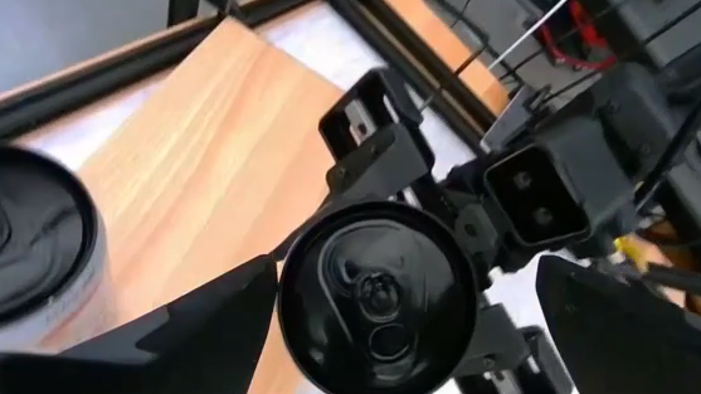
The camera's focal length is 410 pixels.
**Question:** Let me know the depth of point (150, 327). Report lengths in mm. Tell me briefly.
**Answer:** The range from the camera to point (150, 327) is 67 mm.

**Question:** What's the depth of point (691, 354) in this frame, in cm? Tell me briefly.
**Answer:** In camera coordinates, point (691, 354) has a depth of 5.8 cm.

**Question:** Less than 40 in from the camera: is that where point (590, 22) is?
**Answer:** yep

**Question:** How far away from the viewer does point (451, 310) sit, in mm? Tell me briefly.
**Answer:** Relative to the camera, point (451, 310) sits at a depth of 110 mm.

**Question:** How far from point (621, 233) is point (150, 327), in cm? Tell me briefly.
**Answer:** The Euclidean distance from point (150, 327) to point (621, 233) measures 17.6 cm.

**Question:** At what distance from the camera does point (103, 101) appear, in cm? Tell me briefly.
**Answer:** Seen from the camera, point (103, 101) lies at a depth of 34.3 cm.

